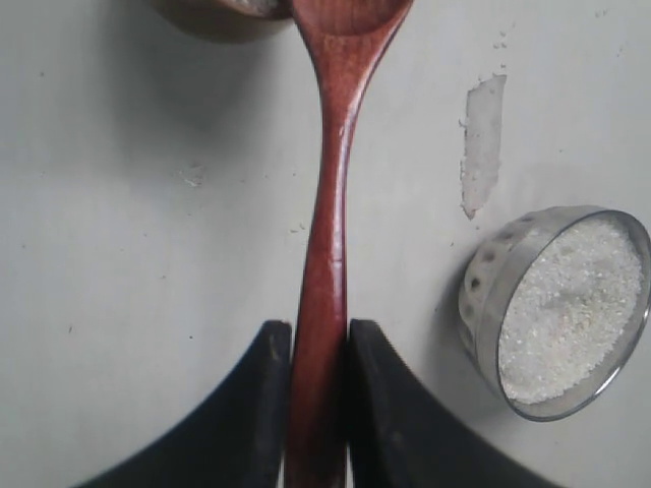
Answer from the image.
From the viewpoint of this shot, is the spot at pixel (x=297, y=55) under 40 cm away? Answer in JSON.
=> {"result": true}
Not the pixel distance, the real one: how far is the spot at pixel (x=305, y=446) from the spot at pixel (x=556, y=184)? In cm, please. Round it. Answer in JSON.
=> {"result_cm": 33}
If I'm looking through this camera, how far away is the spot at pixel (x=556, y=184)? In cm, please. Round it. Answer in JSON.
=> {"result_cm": 36}
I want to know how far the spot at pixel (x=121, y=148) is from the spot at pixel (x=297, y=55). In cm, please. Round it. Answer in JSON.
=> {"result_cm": 10}
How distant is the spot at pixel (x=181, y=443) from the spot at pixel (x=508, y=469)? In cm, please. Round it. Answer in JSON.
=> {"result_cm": 4}
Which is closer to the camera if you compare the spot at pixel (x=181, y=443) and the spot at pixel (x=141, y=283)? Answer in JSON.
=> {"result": "spot at pixel (x=181, y=443)"}
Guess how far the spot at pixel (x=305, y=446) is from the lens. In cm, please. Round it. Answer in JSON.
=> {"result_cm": 9}
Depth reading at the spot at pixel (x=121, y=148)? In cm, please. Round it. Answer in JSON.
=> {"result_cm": 23}
